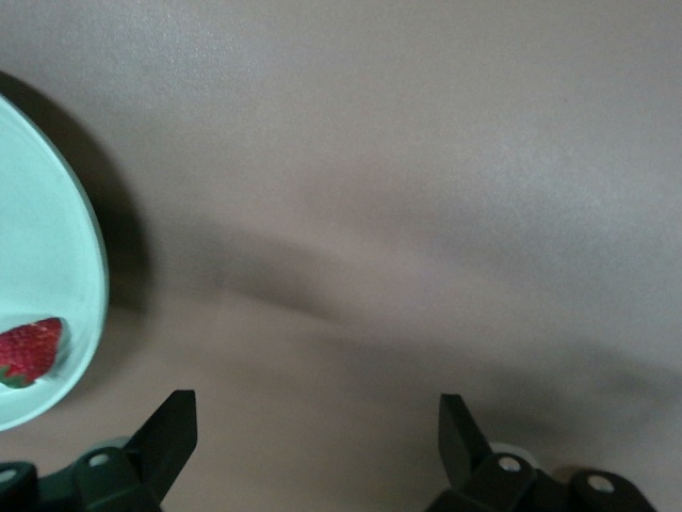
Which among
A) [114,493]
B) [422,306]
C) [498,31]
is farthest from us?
[422,306]

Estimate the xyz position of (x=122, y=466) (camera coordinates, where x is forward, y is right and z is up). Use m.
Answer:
(0.101, -0.055, -0.051)

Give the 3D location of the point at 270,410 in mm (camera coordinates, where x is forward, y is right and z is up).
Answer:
(246, -44, -89)

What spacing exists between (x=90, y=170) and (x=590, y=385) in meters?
0.301

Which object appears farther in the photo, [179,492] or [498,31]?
[179,492]

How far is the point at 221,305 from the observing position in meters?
0.227

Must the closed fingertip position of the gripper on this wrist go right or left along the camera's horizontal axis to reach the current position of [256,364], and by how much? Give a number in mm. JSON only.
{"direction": "left", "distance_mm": 40}

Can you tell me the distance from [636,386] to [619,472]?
0.063 metres

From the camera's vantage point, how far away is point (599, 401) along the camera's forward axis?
246 millimetres

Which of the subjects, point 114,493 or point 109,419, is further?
point 109,419

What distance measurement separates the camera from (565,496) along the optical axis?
0.325ft

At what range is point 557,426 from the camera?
0.823 feet

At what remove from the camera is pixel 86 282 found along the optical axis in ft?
0.696

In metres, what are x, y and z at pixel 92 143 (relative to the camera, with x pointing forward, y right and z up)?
(0.202, -0.124, 0.058)

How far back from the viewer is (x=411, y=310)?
0.749 ft

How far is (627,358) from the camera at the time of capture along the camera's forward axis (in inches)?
9.36

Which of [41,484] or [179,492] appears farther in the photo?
[179,492]

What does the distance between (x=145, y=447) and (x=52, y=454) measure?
0.658ft

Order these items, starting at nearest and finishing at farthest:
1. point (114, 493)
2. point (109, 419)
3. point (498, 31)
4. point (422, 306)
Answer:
point (114, 493) → point (498, 31) → point (422, 306) → point (109, 419)

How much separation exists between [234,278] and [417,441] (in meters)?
0.148

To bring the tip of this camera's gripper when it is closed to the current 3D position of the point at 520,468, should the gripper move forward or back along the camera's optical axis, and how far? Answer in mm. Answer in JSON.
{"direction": "back", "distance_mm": 62}

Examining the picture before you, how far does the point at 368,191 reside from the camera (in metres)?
0.210

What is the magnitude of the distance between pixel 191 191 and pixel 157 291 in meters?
0.059

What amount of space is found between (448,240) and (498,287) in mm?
39

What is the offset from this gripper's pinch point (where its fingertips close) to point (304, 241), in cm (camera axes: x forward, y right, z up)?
(5.3, -1.1, 7.2)

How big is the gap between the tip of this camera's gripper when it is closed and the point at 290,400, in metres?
0.086

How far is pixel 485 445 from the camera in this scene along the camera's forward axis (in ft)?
0.384
